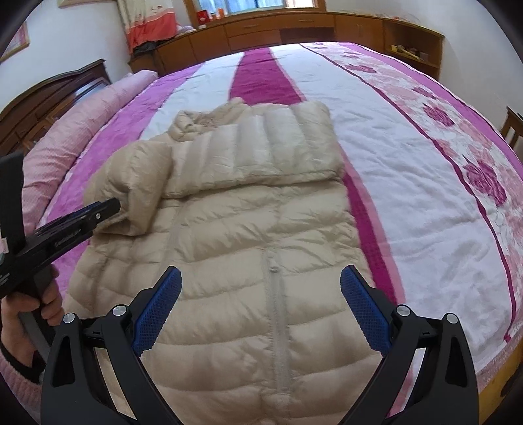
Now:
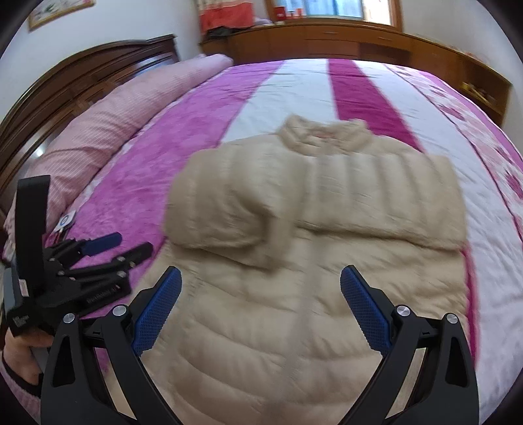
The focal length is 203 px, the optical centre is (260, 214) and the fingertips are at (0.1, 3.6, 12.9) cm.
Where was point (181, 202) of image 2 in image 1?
[88, 200]
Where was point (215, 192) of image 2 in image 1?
[102, 185]
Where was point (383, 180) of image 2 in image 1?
[237, 139]
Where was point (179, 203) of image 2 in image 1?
[87, 202]
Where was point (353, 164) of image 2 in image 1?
[214, 135]
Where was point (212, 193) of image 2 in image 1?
[101, 186]
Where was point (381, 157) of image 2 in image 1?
[243, 122]
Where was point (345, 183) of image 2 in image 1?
[204, 152]
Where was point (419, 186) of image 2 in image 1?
[274, 133]
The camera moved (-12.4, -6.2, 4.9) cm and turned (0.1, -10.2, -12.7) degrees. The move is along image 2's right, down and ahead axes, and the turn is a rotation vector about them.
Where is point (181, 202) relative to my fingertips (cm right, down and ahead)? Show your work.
Same point in image 1: (88, 200)
Lens distortion: too large to triangulate
Estimated depth ≈ 23.6 cm
Right of the camera ≈ -9.7 cm
Down from the camera ≈ -1.5 cm
Offset = (right, down, depth) - fingertips = (-9.7, -1.5, 23.6) - (0.1, 3.6, 12.9) = (-9.8, -5.1, 10.7) cm
Would closing now pinch that exact spot? no
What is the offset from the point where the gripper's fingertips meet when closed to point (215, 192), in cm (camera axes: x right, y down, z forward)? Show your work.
Same point in image 1: (102, 185)
Lens distortion: too large to triangulate
Estimated depth ≈ 21.9 cm
Right of the camera = (x - centre x) · depth / focal length = (215 - 260) · 21.9 / 203 = -4.9 cm
Down from the camera = (y - centre y) · depth / focal length = (192 - 214) · 21.9 / 203 = -2.4 cm
Offset = (right, down, depth) - fingertips = (-4.9, -2.4, 21.9) - (0.1, 3.6, 12.9) = (-5.0, -6.0, 9.0) cm
Would closing now pinch that exact spot? no
